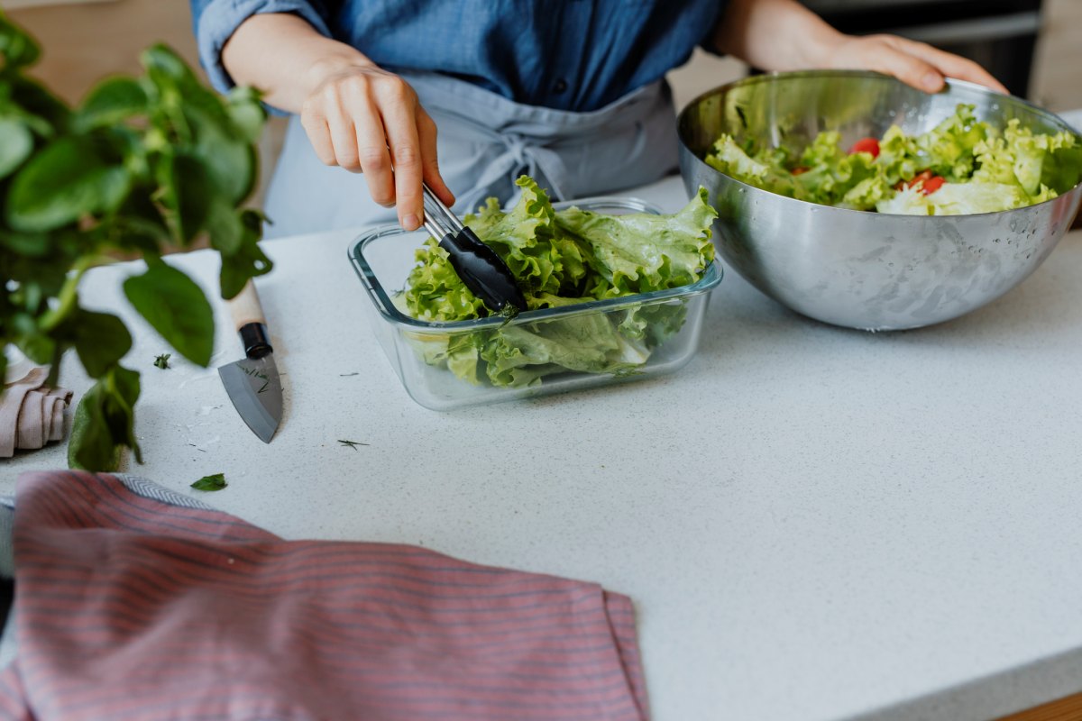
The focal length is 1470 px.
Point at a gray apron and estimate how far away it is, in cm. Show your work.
Location: (486, 153)
Opposite edges: (269, 189), (674, 124)
Size in pixels = √((674 − 269)² + (189 − 124)²) = 410 px
Physical size ≈ 36.1 cm
Distance = focal length × physical size / size in pixels = 1470 × 36.1 / 410 = 129.4 cm
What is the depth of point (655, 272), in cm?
94.1
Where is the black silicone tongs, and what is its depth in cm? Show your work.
Location: (472, 258)
Opposite edges: (423, 184), (515, 309)
Size in pixels = √((515 − 423)² + (309 − 184)²) = 155 px
Physical size ≈ 9.6 cm
Distance = focal length × physical size / size in pixels = 1470 × 9.6 / 155 = 91.0 cm
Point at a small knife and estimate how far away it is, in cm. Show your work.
Location: (252, 368)
Opposite edges: (248, 281), (263, 441)
Size in pixels = √((263 − 248)² + (441 − 281)²) = 161 px
Physical size ≈ 10.7 cm
Distance = focal length × physical size / size in pixels = 1470 × 10.7 / 161 = 97.7 cm
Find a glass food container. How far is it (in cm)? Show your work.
Location: (540, 331)
Opposite edges: (371, 324), (699, 331)
Size in pixels = √((699 − 371)² + (331 − 324)²) = 328 px
Physical size ≈ 20.9 cm
Distance = focal length × physical size / size in pixels = 1470 × 20.9 / 328 = 93.7 cm
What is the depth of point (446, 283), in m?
0.913
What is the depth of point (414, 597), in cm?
79.0
